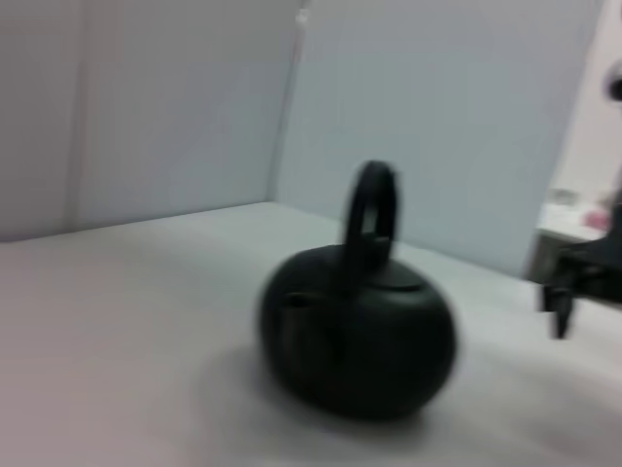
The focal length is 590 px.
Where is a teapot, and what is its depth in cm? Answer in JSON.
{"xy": [358, 330], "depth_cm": 33.2}
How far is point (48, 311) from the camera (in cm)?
41.3
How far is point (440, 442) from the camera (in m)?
0.358
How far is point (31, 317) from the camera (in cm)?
40.0
